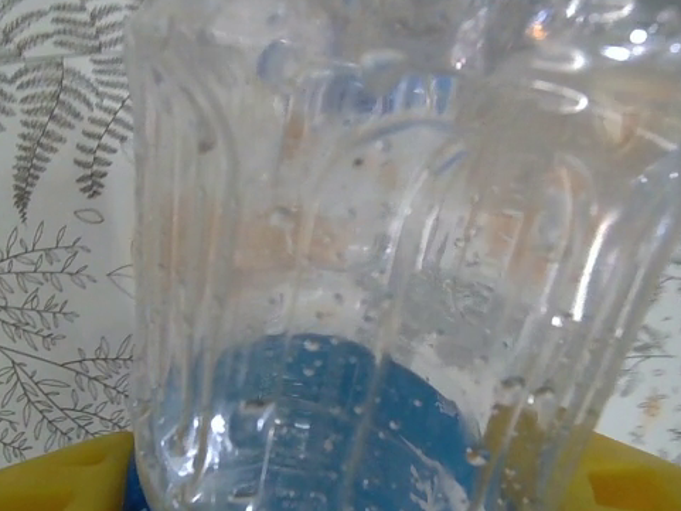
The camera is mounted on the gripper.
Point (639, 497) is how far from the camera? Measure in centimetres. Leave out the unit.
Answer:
7.3
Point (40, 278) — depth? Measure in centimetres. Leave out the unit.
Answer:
17.3
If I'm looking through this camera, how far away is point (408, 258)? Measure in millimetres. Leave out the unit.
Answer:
234
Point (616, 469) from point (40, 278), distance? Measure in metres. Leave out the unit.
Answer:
0.168
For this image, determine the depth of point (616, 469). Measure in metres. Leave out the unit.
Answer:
0.074
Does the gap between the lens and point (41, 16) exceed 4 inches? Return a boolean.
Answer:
true
